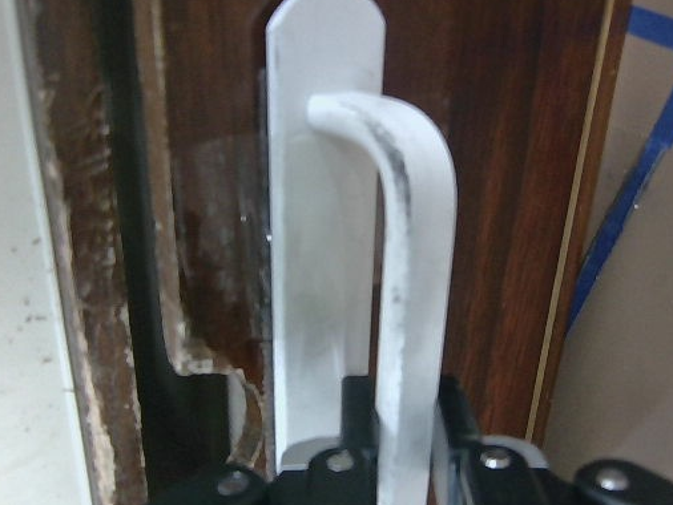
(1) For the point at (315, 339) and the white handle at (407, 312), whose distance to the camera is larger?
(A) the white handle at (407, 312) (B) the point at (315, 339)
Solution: (B)
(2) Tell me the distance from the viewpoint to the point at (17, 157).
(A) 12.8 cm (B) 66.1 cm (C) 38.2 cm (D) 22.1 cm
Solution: (A)
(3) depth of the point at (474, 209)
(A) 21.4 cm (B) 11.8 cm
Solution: (A)
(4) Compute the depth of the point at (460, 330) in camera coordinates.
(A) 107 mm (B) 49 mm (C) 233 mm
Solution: (C)
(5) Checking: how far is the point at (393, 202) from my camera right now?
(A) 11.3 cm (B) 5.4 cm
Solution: (A)
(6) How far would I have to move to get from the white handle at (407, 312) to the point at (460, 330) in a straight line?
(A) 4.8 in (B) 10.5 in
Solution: (A)
